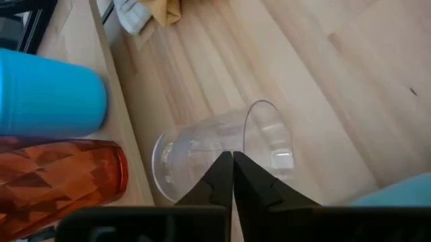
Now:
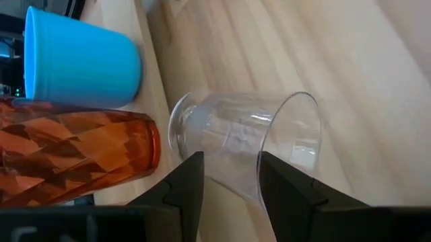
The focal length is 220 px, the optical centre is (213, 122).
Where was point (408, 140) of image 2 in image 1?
[326, 152]
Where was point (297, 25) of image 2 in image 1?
[241, 61]
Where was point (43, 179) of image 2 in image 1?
[5, 214]
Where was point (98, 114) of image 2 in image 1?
[66, 145]
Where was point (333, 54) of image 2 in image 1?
[269, 85]
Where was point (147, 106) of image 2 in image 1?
[114, 133]
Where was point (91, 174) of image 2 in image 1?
[57, 204]
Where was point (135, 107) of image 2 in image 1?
[102, 135]
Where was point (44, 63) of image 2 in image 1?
[8, 100]
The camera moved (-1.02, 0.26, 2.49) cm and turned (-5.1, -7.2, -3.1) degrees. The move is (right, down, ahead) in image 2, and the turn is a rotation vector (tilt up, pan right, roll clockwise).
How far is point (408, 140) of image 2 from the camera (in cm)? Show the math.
Same point in image 1: (326, 152)
Lens distortion: small
With the camera's turn undone = (326, 152) rotated by (5.1, 7.2, 3.1) degrees = (361, 141)
Shift in x = 361 - 408 = -47 px
Pixels from centre = 361 - 213 = 148 px
Depth = (focal length · move right - pixels from centre · move ahead) / shift = (220 · (-1.02) - 148 · 2.49) / (-47) = (-224.4 - 368.52) / (-47) = -592.92 / (-47) = 12.6 cm
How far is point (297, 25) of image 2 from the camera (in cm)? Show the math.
Same point in image 1: (241, 61)
Lens distortion: small
With the camera's turn undone = (241, 61) rotated by (5.1, 7.2, 3.1) degrees = (275, 40)
Shift in x = 275 - 297 = -22 px
Pixels from centre = 275 - 213 = 62 px
Depth = (focal length · move right - pixels from centre · move ahead) / shift = (220 · (-1.02) - 62 · 2.49) / (-22) = (-224.4 - 154.38) / (-22) = -378.78 / (-22) = 17.2 cm
